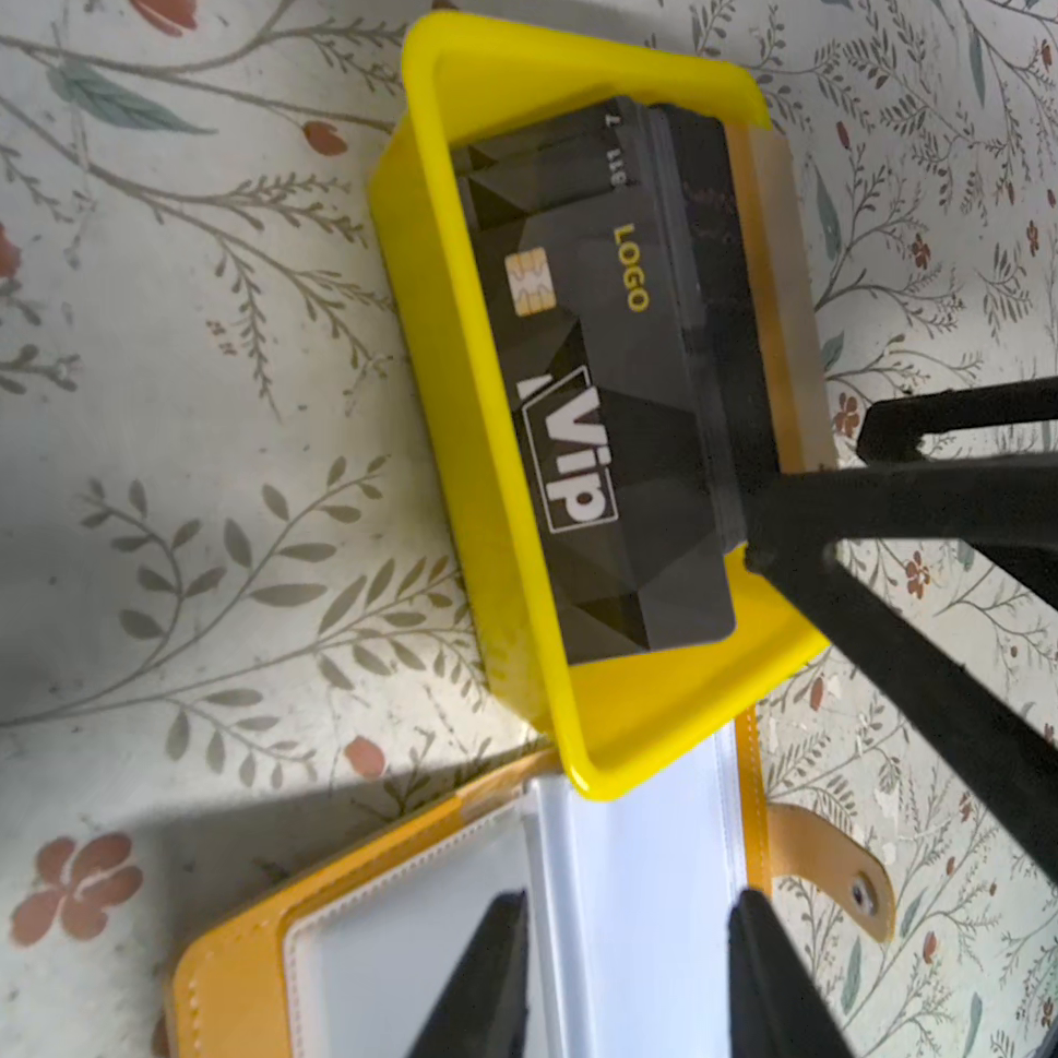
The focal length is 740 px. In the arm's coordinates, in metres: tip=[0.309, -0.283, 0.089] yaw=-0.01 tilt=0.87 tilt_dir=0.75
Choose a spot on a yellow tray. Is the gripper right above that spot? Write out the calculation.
Yellow tray: at (628, 713)
Spot straight below the gripper: (398, 822)
Gap right in the image ≈ 0.041 m
Gap up in the image ≈ 0.017 m
Image right, in the arm's axes = (cos(yaw), sin(yaw)) = (cos(-0.01), sin(-0.01)) = (1.000, -0.010)
Image up, in the arm's axes = (-sin(yaw), cos(yaw)) = (0.010, 1.000)
Move = gap right · image right + gap up · image up = 0.041 · (1.000, -0.010) + 0.017 · (0.010, 1.000) = (0.041, 0.017) m
Goal = tip + move = (0.309, -0.283) + (0.041, 0.017) = (0.350, -0.266) m
Distance to move = √(0.041² + 0.017²) = 0.044 m
Lined up (within 0.02 m)? 0.044 ≥ 0.02, so no
